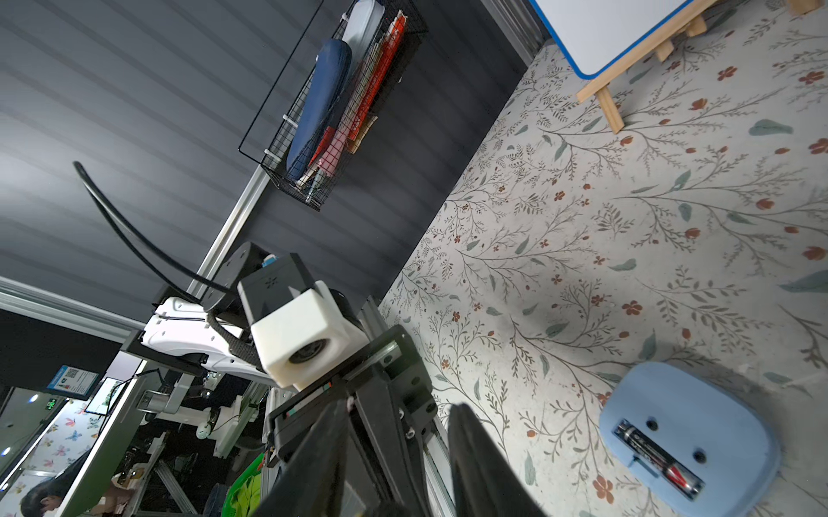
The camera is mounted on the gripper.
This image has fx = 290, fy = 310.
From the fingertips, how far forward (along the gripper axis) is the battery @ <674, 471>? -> Around 67 millimeters
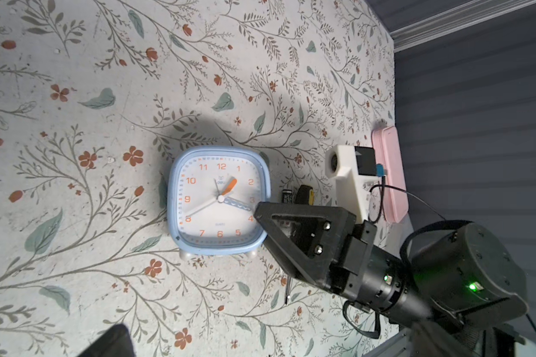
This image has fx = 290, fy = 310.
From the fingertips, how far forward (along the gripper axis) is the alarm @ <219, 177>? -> Around 161 millimeters
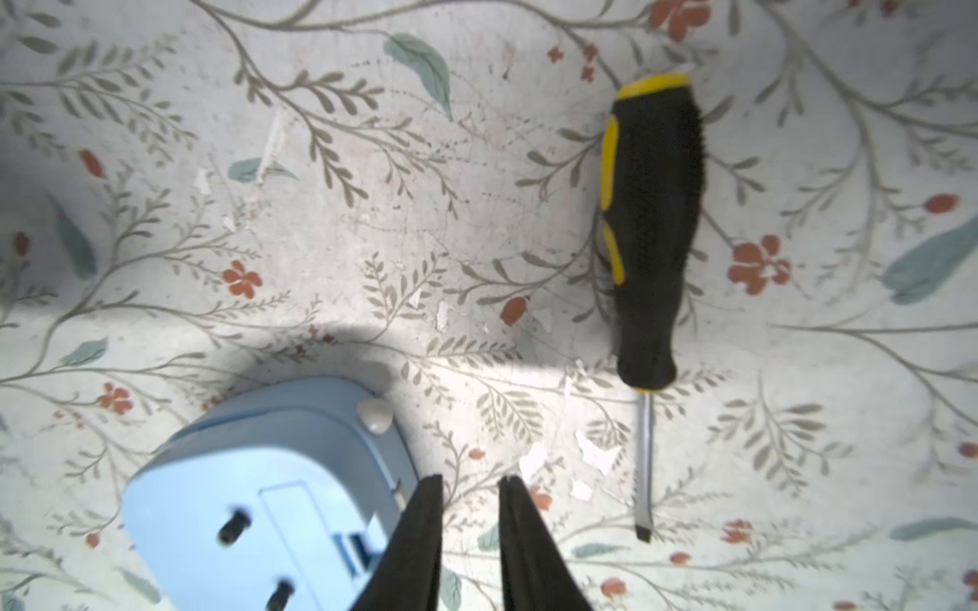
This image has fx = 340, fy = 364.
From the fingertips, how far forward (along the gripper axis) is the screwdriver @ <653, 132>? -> Around 31 millimeters
